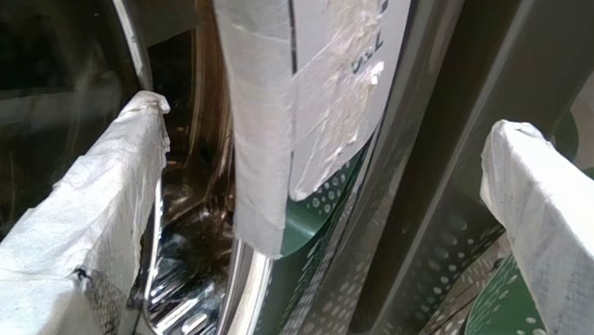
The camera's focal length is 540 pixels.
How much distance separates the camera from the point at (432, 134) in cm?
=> 30.0
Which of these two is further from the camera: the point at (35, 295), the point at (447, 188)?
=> point at (447, 188)
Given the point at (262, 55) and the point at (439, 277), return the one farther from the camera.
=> point at (439, 277)
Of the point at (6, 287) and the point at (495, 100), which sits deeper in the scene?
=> point at (495, 100)
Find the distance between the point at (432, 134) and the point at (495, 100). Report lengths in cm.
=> 3.9
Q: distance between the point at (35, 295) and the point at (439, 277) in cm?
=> 38.3
